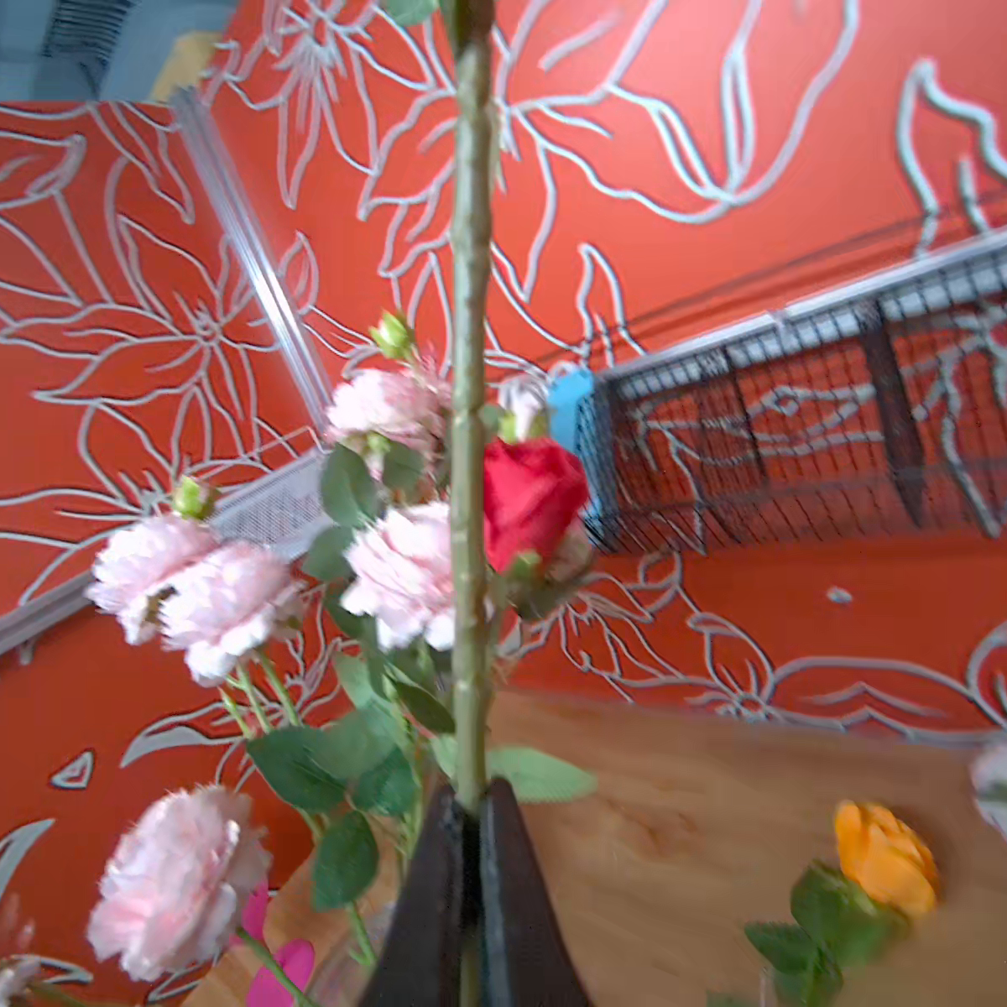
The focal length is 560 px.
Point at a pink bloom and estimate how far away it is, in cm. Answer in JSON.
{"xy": [185, 868], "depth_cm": 25.3}
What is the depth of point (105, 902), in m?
0.258
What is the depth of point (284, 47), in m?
0.672
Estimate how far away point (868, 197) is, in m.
0.408
